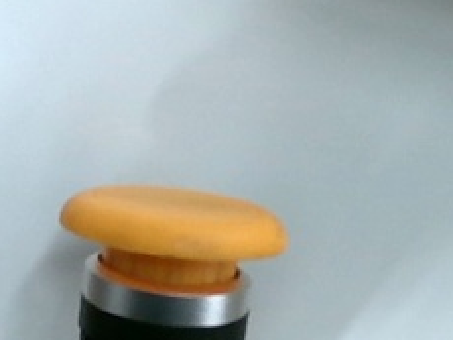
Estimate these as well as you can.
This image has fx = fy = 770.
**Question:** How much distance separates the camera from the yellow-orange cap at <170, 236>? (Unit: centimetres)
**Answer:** 12.6cm

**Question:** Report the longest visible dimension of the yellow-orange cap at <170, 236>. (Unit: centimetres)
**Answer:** 3.8cm

